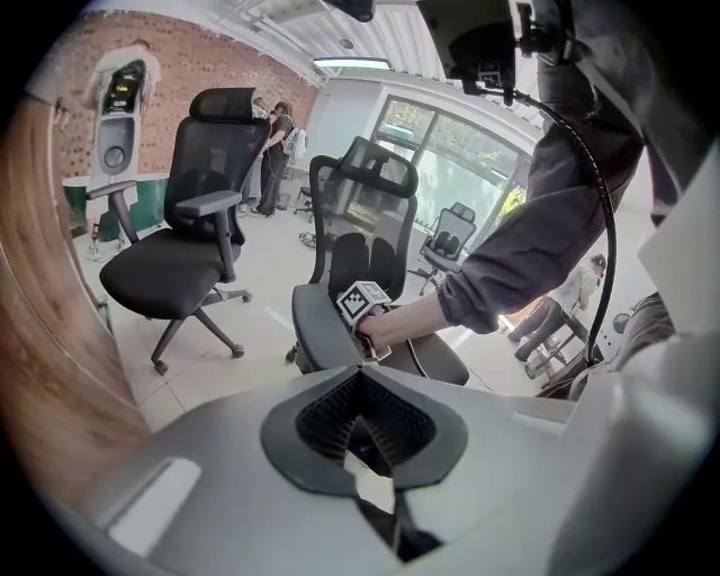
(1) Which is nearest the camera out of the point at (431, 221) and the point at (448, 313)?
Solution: The point at (448, 313)
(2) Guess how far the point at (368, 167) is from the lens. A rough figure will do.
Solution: Approximately 0.6 m
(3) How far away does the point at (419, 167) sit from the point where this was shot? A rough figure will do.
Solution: Approximately 2.5 m
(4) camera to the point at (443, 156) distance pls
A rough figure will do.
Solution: Approximately 2.3 m
